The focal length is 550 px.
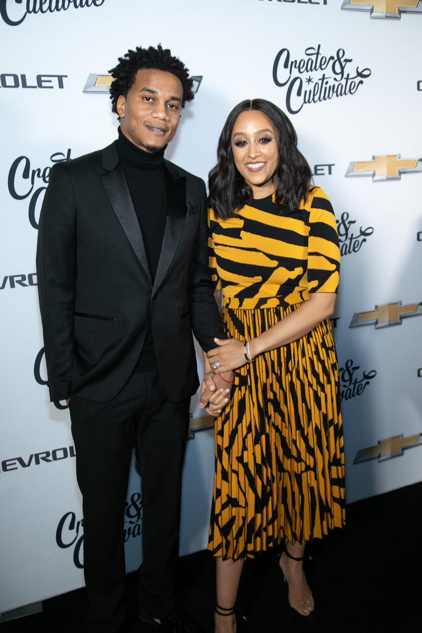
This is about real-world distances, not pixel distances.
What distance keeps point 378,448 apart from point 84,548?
167 centimetres

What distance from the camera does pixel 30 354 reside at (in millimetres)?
2094

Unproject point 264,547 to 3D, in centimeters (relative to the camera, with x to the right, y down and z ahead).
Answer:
(19, 84, 198)

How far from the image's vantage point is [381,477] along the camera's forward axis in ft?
9.73

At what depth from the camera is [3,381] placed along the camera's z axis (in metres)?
2.08

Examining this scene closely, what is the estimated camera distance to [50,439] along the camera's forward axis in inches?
86.7

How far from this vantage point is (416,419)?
3.00 meters

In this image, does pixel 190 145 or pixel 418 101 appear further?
pixel 418 101

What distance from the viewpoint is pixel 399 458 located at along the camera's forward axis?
2.99m

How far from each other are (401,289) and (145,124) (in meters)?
1.70

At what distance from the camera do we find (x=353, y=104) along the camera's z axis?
244 centimetres

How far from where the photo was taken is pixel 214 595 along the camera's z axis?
90.0 inches

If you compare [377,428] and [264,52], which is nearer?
[264,52]

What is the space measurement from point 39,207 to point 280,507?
1.42 meters

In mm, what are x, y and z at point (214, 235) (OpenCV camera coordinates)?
(14, -288, 1933)

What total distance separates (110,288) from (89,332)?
16 centimetres

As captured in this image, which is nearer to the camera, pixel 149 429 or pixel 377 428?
pixel 149 429

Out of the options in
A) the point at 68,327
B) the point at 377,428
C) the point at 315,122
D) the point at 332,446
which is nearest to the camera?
the point at 68,327

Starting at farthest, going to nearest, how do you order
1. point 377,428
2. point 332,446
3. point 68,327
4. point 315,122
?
1. point 377,428
2. point 315,122
3. point 332,446
4. point 68,327

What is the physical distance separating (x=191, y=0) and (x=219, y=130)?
1.56 ft

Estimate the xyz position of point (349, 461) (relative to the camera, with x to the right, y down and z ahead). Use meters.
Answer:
(0.73, 0.76, 2.87)

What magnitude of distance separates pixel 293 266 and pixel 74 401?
33.8 inches

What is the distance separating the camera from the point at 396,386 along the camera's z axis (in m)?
2.89
